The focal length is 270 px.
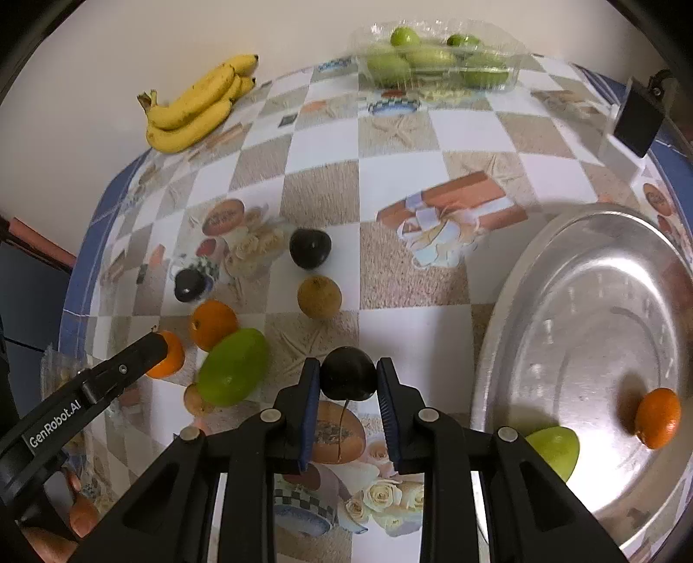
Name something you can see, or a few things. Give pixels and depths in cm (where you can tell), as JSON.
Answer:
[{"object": "brown fruit", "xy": [319, 297], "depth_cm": 14.6}, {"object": "black block", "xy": [639, 117]}, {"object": "metal tray", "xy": [563, 303], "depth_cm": 12.1}, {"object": "green fruit", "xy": [555, 448]}, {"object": "dark plum", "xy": [349, 375], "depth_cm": 11.1}]

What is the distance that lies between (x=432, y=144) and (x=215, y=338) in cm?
21.6

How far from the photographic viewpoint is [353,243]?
0.174 metres

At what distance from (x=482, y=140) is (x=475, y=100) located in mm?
68

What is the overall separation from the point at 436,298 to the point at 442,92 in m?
0.220

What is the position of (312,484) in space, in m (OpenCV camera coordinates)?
(-0.020, 0.115, 0.134)

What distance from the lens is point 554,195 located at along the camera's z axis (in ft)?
0.460

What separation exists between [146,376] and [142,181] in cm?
35.2

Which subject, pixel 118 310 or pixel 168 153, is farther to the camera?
pixel 168 153

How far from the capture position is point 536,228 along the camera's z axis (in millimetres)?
140

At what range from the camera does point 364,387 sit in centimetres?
11.2

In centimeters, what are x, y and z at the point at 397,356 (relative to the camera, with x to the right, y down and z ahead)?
(2.9, 3.3, 14.6)

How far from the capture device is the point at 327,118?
0.223 metres

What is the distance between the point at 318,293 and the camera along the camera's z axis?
0.481 feet

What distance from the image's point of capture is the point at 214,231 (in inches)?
8.68

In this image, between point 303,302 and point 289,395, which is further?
point 303,302

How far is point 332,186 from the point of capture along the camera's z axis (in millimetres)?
193

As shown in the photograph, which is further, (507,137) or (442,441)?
(507,137)
